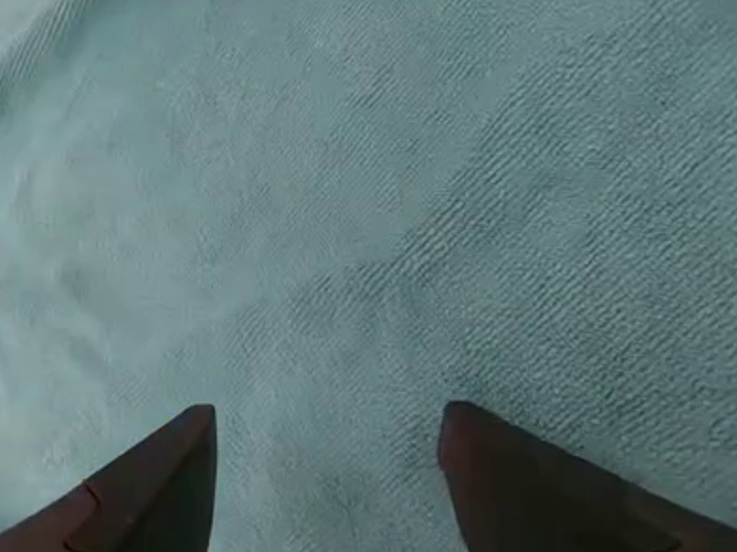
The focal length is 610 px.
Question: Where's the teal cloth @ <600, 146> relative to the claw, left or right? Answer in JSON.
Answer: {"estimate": "right"}

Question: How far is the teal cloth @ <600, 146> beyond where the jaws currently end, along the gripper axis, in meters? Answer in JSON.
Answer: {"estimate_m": 0.012}

